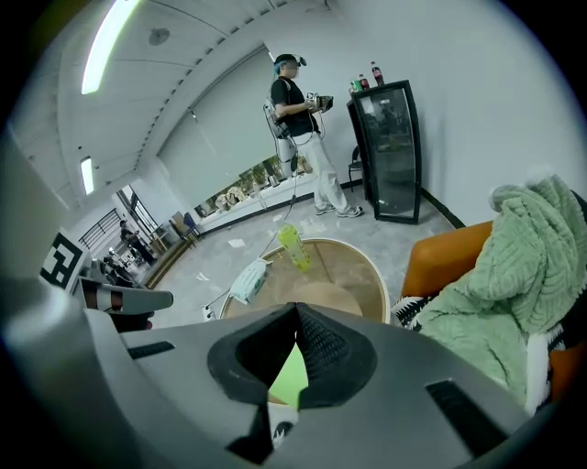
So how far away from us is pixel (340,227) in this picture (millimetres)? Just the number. 1356
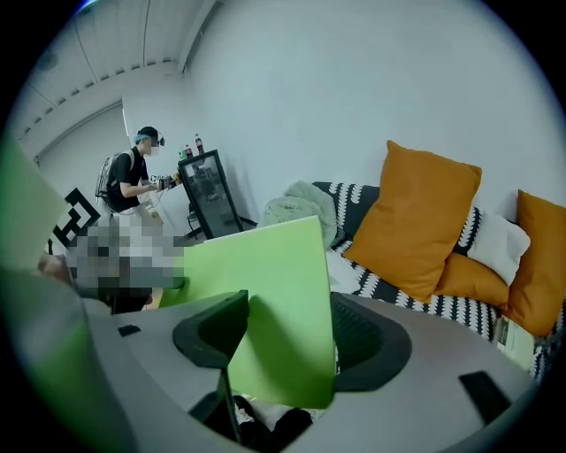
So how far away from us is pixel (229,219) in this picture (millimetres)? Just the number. 1348
